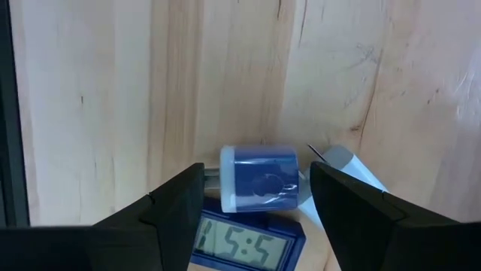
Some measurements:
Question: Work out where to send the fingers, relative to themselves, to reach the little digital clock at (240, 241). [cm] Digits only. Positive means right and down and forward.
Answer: -1.0, 4.2, 0.4

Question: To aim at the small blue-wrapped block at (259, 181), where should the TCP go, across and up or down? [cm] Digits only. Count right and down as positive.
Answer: -0.2, 0.2

